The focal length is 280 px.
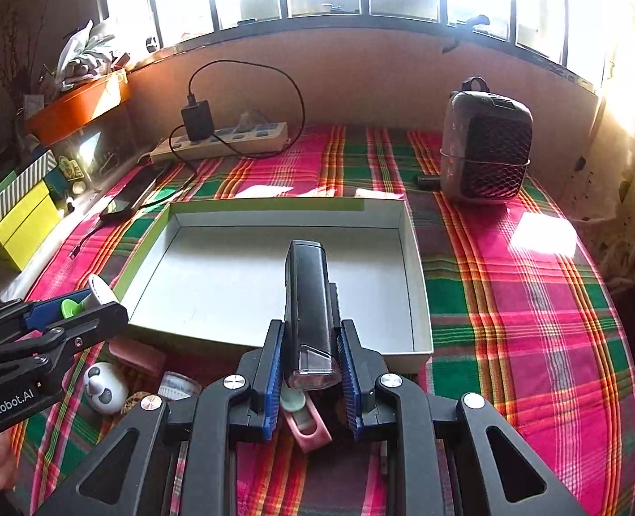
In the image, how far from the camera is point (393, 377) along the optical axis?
7.9 cm

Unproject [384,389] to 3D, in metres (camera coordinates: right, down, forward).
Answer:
(0.021, 0.040, 0.075)

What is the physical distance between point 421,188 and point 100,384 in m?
0.38

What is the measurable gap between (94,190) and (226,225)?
1.294 ft

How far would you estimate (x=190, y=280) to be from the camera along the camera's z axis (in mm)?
231

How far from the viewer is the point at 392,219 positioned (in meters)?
0.25

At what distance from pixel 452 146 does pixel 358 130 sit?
250 millimetres

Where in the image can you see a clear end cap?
(315, 366)

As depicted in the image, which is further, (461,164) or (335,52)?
(335,52)

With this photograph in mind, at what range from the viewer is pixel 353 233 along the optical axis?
0.26 metres

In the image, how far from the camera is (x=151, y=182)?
0.35m

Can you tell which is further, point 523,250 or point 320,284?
point 523,250

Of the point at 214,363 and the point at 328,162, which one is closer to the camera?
the point at 214,363

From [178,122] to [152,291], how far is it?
458 millimetres

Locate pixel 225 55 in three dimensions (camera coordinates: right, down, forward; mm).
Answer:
(-171, -385, 399)

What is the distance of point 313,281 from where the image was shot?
11.8 cm

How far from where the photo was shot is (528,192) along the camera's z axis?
318 millimetres

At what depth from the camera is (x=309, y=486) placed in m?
0.12
